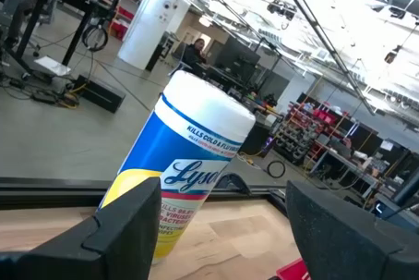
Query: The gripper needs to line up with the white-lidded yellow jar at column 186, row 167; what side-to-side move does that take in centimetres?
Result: 2 centimeters left
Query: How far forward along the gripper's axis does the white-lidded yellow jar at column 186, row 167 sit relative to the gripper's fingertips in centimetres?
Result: ~17 centimeters
